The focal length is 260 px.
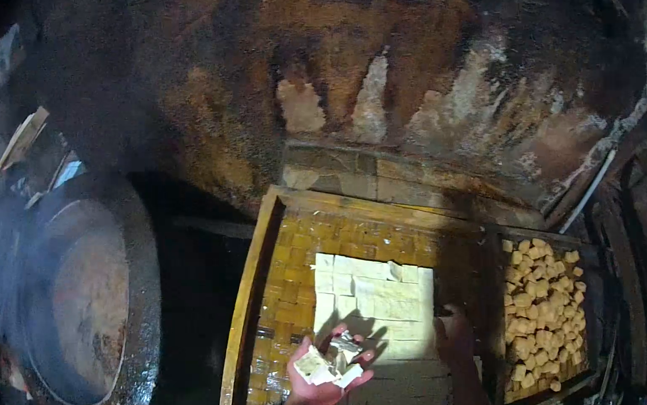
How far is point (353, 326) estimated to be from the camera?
1.582 feet

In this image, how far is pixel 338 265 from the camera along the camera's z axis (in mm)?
548

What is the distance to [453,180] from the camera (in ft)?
2.934

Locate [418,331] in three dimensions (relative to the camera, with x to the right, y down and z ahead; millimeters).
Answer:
(200, 274, 480)

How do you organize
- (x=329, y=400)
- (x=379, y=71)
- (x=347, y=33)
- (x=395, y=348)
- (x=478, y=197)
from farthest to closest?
(x=478, y=197), (x=379, y=71), (x=347, y=33), (x=395, y=348), (x=329, y=400)

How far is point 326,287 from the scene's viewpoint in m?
0.517

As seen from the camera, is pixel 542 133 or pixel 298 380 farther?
pixel 542 133

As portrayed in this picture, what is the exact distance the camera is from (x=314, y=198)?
60.6 cm

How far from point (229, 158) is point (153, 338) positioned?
75.1cm

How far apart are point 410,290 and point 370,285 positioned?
0.306ft

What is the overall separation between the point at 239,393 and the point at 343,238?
1.379ft

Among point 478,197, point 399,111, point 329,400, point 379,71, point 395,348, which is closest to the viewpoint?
point 329,400

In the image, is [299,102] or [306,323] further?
[299,102]

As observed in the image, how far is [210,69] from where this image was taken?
70.1 centimetres

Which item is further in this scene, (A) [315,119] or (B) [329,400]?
(A) [315,119]

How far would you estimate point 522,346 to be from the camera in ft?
1.620

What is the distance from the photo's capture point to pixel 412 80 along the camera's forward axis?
672 mm

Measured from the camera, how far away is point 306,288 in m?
0.533

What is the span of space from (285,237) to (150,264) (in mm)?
432

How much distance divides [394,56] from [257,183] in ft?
2.614

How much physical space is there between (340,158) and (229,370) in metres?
0.740

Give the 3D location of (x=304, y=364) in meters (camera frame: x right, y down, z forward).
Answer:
(-0.035, 0.246, 0.342)

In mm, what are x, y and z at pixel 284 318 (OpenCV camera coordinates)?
(-85, 239, 496)
